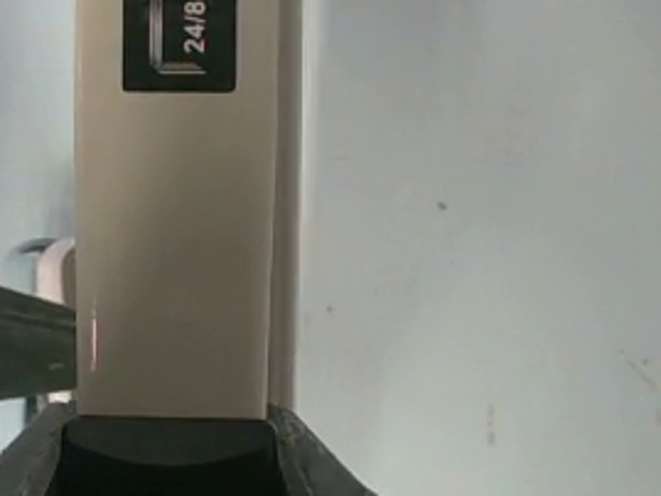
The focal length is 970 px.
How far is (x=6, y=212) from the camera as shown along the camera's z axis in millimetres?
366

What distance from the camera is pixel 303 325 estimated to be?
0.277 metres

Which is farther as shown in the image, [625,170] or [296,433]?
[625,170]

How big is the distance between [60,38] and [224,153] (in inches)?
9.77

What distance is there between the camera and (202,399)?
0.385 feet

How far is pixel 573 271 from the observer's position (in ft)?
0.748

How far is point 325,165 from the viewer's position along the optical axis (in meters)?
0.271

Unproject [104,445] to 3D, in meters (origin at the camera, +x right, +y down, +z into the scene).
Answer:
(-0.027, 0.023, 0.112)

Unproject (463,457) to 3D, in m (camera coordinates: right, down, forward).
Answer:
(0.032, 0.052, 0.246)

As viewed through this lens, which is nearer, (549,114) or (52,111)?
(549,114)

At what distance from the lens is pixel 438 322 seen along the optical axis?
0.820ft

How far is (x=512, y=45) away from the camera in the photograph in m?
0.236

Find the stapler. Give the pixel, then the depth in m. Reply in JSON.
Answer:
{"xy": [175, 217], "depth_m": 0.116}

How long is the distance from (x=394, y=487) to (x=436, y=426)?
0.073ft

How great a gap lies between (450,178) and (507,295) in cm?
3.3

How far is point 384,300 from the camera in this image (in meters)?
0.260

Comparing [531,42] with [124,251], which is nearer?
[124,251]

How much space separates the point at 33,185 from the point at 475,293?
0.619 ft
